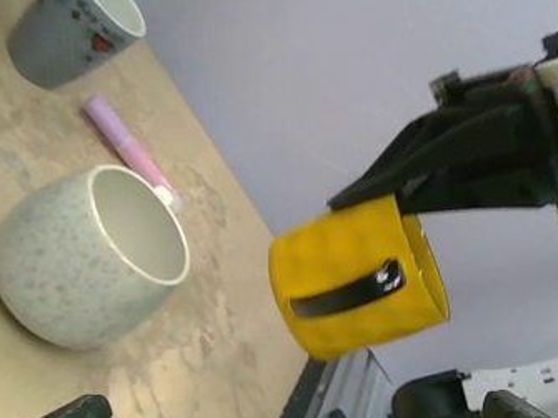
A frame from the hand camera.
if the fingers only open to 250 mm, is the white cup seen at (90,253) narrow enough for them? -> yes
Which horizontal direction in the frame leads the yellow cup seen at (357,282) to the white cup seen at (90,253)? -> left
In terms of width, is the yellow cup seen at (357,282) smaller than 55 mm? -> no
